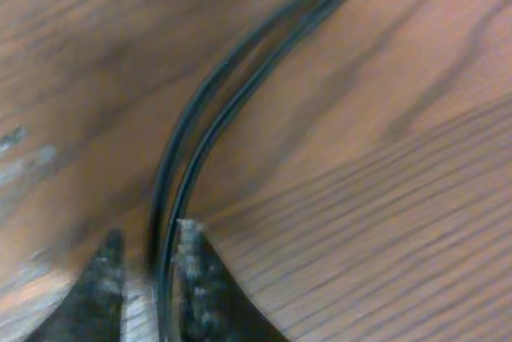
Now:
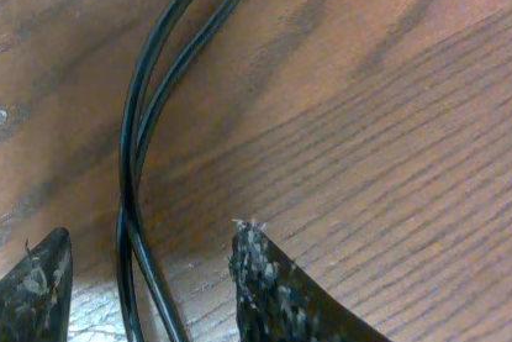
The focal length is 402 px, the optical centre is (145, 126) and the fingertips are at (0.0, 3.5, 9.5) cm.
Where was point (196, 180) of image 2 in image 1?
[229, 227]
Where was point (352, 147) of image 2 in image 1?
[380, 205]
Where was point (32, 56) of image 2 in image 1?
[82, 100]
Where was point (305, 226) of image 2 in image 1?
[328, 280]
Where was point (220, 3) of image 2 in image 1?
[261, 63]
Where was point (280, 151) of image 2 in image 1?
[311, 204]
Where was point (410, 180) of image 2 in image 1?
[435, 241]
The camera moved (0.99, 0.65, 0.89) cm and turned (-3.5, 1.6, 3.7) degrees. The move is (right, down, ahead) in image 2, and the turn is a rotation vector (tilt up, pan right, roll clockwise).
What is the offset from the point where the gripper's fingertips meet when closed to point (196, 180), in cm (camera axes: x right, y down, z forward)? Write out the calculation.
Match in image 1: (229, 227)
Lens distortion: small
Corrected for the turn = (229, 227) rotated by (3.5, -1.6, -3.7) degrees = (222, 196)
Parallax in x = 222 - 196 = 26 px
Pixels from centre = 222 - 145 = 77 px
Depth = (focal length × move right - pixels from centre × move ahead) / parallax = (402 × 0.99 - 77 × 0.89) / 26 = (397.98 - 68.53) / 26 = 329.45 / 26 = 12.7 cm
Right of the camera = (x - centre x) × depth / focal length = (196 - 145) × 12.7 / 402 = 1.6 cm
Down from the camera = (y - centre y) × depth / focal length = (180 - 126) × 12.7 / 402 = 1.7 cm
Offset = (right, down, depth) - fingertips = (1.6, 1.7, 12.7) - (0.0, 3.5, 9.5) = (1.6, -1.8, 3.2) cm
Between the fingers? no
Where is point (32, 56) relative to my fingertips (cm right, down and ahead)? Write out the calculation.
Match in image 1: (82, 100)
Lens distortion: small
Corrected for the turn = (82, 100) rotated by (3.5, -1.6, -3.7) degrees = (68, 80)
Parallax in x = 68 - 32 = 36 px
Pixels from centre = 68 - 145 = -77 px
Depth = (focal length × move right - pixels from centre × move ahead) / parallax = (402 × 0.99 - (-77) × 0.89) / 36 = (397.98 - (-68.53)) / 36 = 466.51 / 36 = 13.0 cm
Right of the camera = (x - centre x) × depth / focal length = (32 - 145) × 13.0 / 402 = -3.7 cm
Down from the camera = (y - centre y) × depth / focal length = (56 - 126) × 13.0 / 402 = -2.3 cm
Offset = (right, down, depth) - fingertips = (-3.7, -2.3, 13.0) - (0.0, 3.5, 9.5) = (-3.7, -5.8, 3.5) cm
Between the fingers? no
